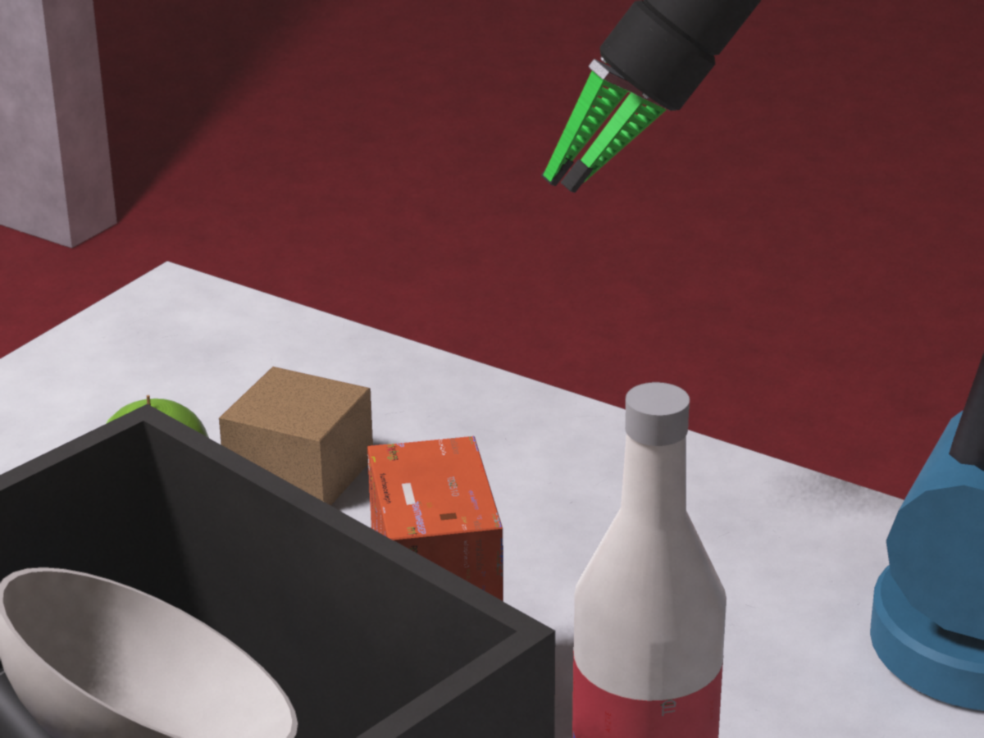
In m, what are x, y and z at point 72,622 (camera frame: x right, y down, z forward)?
(-0.207, 0.126, 1.047)

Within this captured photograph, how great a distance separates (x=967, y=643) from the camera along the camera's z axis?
126.8cm

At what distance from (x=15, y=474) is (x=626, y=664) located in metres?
0.332

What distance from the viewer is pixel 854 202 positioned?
342.9cm

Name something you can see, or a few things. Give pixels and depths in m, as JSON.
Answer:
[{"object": "bottle", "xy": [650, 595], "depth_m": 1.023}]

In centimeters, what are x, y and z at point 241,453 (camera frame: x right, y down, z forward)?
(-17.3, 5.8, 146.0)

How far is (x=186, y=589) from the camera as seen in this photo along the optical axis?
117.9 cm

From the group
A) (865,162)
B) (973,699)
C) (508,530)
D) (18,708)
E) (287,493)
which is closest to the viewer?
(18,708)

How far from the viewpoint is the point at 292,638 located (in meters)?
1.120

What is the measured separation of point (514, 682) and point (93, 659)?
0.223m

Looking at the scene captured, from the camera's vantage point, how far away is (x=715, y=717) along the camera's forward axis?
3.531 ft

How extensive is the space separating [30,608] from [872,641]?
549mm

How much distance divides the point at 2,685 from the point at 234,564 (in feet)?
0.530

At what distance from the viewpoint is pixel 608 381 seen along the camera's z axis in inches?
115.86

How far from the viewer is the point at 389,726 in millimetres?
921

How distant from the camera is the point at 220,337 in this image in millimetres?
1672

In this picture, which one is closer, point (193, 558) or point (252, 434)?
point (193, 558)

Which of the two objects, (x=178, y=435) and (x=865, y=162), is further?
(x=865, y=162)
